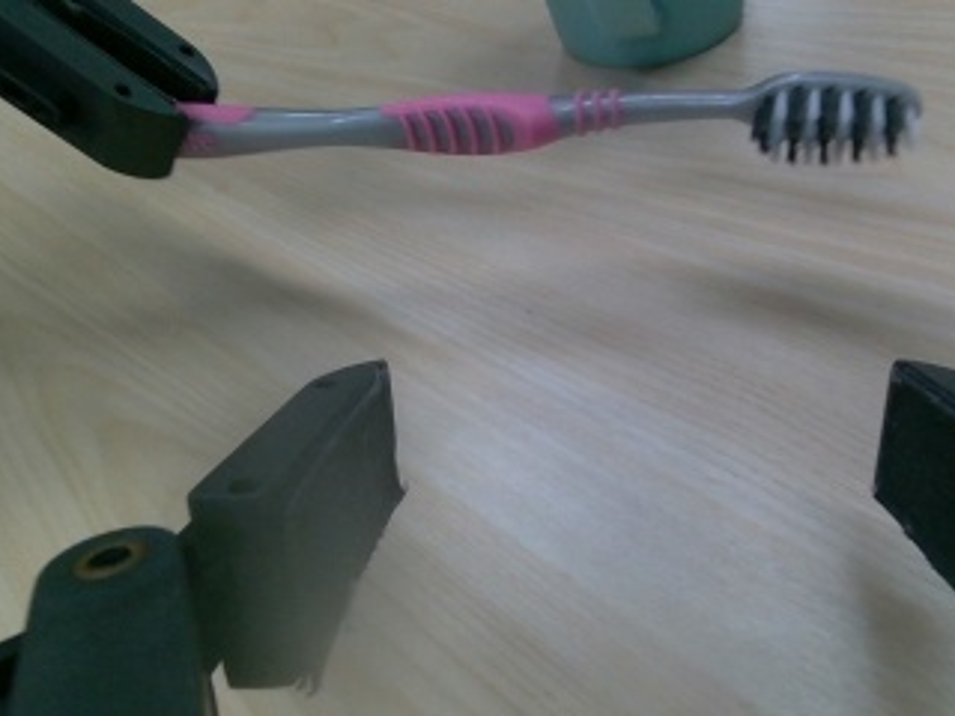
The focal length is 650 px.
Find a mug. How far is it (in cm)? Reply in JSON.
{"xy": [619, 34], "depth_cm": 19.3}
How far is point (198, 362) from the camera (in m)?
0.18
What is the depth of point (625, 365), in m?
0.15
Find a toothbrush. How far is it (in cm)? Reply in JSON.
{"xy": [819, 114], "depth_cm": 13.8}
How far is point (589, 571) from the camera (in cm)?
12.3
